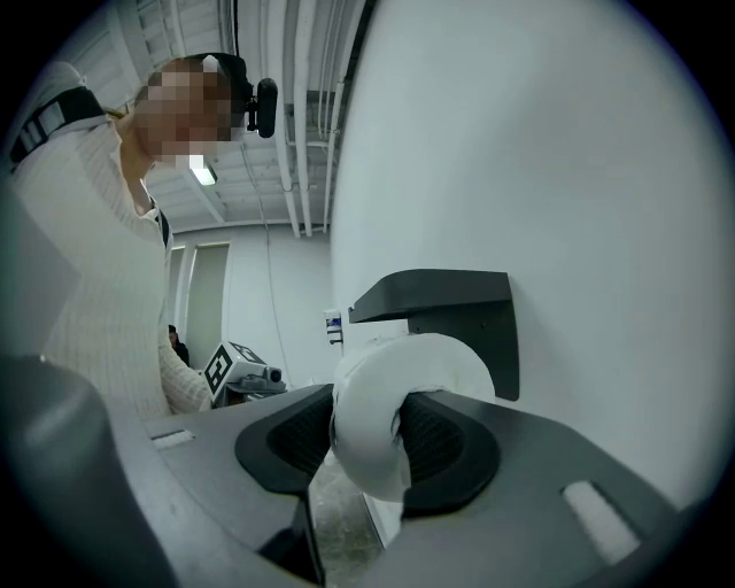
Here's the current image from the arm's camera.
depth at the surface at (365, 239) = 51 centimetres
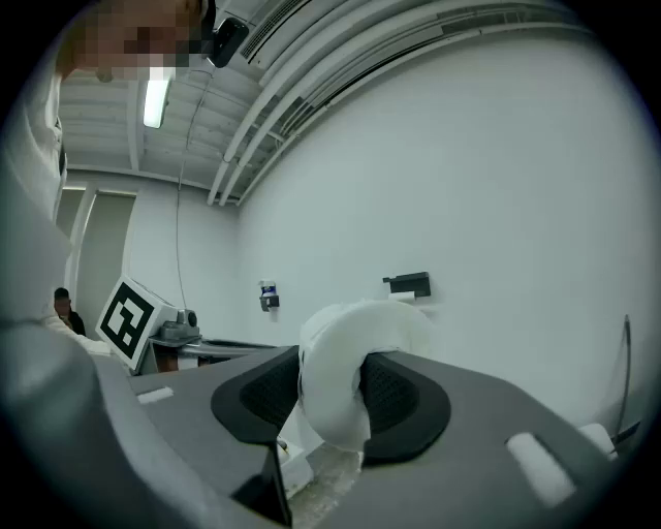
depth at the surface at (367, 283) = 79 centimetres
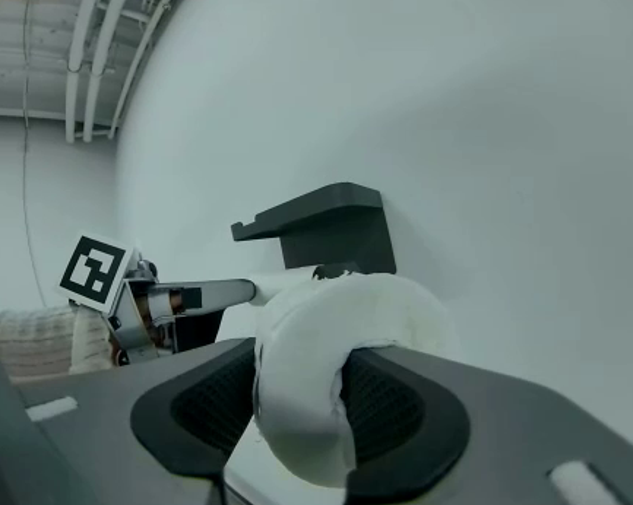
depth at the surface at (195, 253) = 54 centimetres
